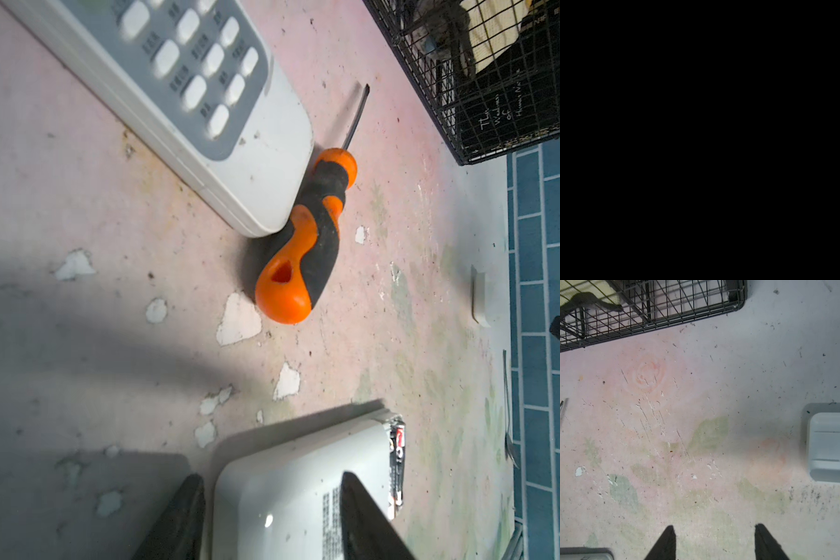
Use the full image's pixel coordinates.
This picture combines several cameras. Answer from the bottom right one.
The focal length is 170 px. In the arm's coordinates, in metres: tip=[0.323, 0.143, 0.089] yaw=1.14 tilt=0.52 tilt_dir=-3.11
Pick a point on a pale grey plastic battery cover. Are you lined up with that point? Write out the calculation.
Pale grey plastic battery cover: pixel (829, 447)
Going straight down, the gripper lands at: (730, 490)
Gap right in the picture ≈ 0.087 m
Gap up in the picture ≈ 0.041 m
Picture right, in the arm's axes = (cos(yaw), sin(yaw)) = (cos(1.14), sin(1.14)) = (0.418, 0.909)
Picture up, in the arm's axes = (-sin(yaw), cos(yaw)) = (-0.909, 0.418)
Move = gap right × picture right + gap up × picture up = 0.087 × (0.418, 0.909) + 0.041 × (-0.909, 0.418) = (-0.001, 0.096) m
New position = tip + move = (0.323, 0.143) + (-0.001, 0.096) = (0.322, 0.239) m
Distance to move = √((-0.001)² + 0.096²) = 0.096 m
Lined up (within 0.02 m)? 0.096 ≥ 0.02, so no
